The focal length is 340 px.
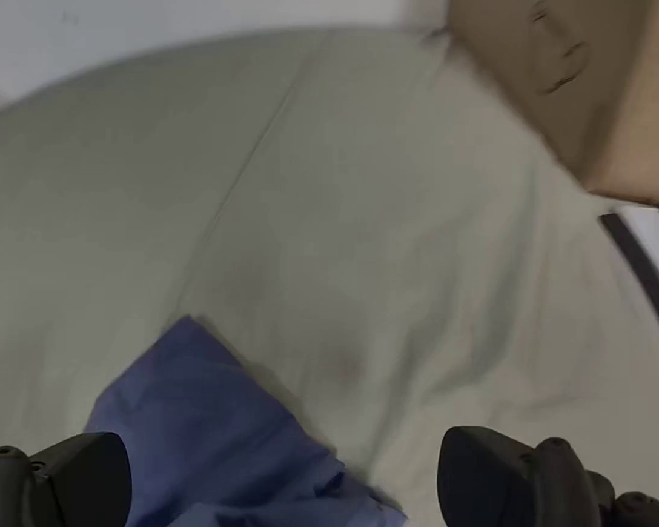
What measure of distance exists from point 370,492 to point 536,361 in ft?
0.456

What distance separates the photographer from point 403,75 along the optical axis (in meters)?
0.458

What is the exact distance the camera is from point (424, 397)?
0.192m

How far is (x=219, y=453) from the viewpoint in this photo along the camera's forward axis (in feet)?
0.544

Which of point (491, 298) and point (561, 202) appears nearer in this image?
point (491, 298)

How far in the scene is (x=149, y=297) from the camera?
23.1 cm

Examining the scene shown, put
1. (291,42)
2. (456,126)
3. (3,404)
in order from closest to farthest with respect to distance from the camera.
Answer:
(3,404) → (456,126) → (291,42)

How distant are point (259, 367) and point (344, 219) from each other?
0.445 feet

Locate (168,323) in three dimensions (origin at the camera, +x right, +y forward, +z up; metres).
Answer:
(-0.111, 0.218, -0.041)

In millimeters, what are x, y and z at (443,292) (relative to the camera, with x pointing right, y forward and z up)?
(80, 235, -19)

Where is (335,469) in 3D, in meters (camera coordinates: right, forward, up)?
(0.006, 0.165, -0.110)

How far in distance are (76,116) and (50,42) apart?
0.462 meters

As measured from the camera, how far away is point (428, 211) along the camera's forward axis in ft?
0.930

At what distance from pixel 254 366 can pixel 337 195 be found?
0.161 metres

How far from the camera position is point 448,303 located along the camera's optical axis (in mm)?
230

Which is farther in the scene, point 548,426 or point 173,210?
point 173,210

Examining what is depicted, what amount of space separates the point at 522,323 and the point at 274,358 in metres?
0.173

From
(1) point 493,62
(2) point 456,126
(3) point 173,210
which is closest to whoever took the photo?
(3) point 173,210

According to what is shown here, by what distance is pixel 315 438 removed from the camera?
177 mm

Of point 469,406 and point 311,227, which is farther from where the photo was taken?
point 311,227

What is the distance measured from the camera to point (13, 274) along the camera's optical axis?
0.801 ft

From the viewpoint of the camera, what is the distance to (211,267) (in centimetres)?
24.7

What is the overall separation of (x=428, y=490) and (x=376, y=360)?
8.4cm
